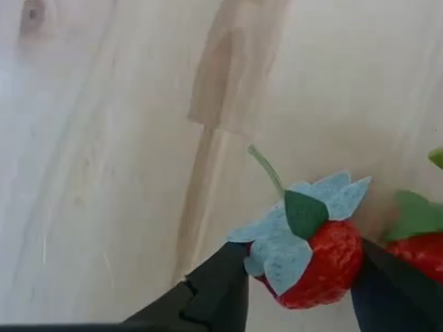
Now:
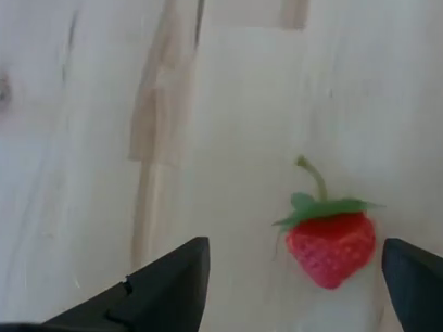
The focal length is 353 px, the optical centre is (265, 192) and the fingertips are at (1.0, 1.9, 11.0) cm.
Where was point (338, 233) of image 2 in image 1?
out of view
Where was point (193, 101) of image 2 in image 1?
[282, 53]
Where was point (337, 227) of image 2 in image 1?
out of view
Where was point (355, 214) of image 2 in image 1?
out of view
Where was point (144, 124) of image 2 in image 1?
[213, 75]
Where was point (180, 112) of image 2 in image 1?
[263, 66]
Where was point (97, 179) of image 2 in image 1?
[144, 138]
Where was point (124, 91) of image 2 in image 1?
[191, 29]
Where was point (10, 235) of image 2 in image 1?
[28, 190]
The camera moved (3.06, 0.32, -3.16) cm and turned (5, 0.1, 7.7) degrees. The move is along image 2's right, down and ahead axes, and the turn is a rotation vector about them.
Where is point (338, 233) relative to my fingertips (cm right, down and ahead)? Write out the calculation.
Match in image 1: out of view, so can't triangulate
Depth by eye ~ 12.2 cm
Right of the camera = (x - centre x) * depth / focal length = (338 - 265) * 12.2 / 353 = 2.5 cm
Down from the camera = (y - centre y) * depth / focal length = (233 - 192) * 12.2 / 353 = 1.4 cm
From the fingertips = (right, down, depth) - fingertips = (2.5, 1.4, 12.2) - (1.0, 1.9, 11.0) = (1.5, -0.5, 1.2) cm
If I closed now, would that point be between the fingertips? maybe
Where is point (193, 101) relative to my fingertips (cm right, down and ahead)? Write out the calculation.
Match in image 1: (282, 53)
Lens distortion: small
Corrected for the turn = (282, 53) rotated by (-5, -0.1, -7.7) degrees = (265, 86)
Disparity in x = 265 - 193 = 72 px
Pixels from centre = 265 - 265 = 0 px
Depth = (focal length * move right - pixels from centre * move ahead) / disparity = (353 * 3.06 - 0 * (-3.16)) / 72 = (1080.18 - 0) / 72 = 1080.18 / 72 = 15.0 cm
Right of the camera = (x - centre x) * depth / focal length = (193 - 265) * 15.0 / 353 = -3.1 cm
Down from the camera = (y - centre y) * depth / focal length = (101 - 192) * 15.0 / 353 = -3.9 cm
From the fingertips = (right, down, depth) - fingertips = (-3.1, -3.9, 15.0) - (1.0, 1.9, 11.0) = (-4.1, -5.8, 4.0) cm
If I closed now, would that point be between the fingertips? no
